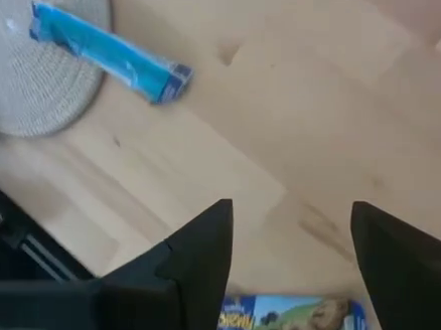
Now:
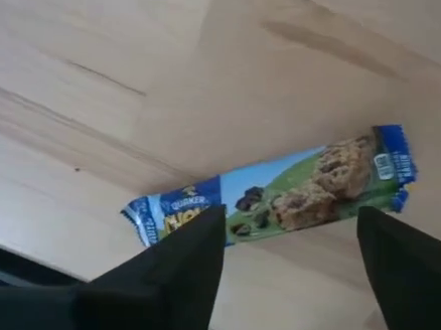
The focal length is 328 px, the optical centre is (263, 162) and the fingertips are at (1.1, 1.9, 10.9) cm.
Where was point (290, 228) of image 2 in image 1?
out of view
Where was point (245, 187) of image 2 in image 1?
[268, 309]
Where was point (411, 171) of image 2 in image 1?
out of view
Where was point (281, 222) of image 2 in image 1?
out of view
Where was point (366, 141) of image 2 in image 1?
[342, 307]
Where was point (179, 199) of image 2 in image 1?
[229, 304]
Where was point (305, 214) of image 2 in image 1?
out of view
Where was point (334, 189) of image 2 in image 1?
[318, 329]
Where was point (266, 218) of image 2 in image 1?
out of view
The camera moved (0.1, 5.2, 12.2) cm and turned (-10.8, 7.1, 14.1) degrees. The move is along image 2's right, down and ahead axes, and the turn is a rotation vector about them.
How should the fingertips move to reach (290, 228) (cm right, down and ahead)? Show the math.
Match in image 1: out of view, so can't triangulate
Depth ≈ 12.4 cm
Right of the camera = (x - centre x) × depth / focal length = (290 - 263) × 12.4 / 328 = 1.0 cm
Down from the camera = (y - centre y) × depth / focal length = (228 - 162) × 12.4 / 328 = 2.5 cm
Offset = (right, down, depth) - fingertips = (1.0, 2.5, 12.4) - (1.1, 1.9, 10.9) = (-0.1, 0.6, 1.5) cm
Would closing now pinch that exact spot? maybe
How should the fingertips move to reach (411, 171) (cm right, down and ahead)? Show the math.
Match in image 1: out of view, so can't triangulate
Depth ≈ 11.9 cm
Right of the camera = (x - centre x) × depth / focal length = (411 - 263) × 11.9 / 328 = 5.4 cm
Down from the camera = (y - centre y) × depth / focal length = (171 - 162) × 11.9 / 328 = 0.3 cm
Offset = (right, down, depth) - fingertips = (5.4, 0.3, 11.9) - (1.1, 1.9, 10.9) = (4.3, -1.6, 1.0) cm
Would closing now pinch that exact spot? maybe
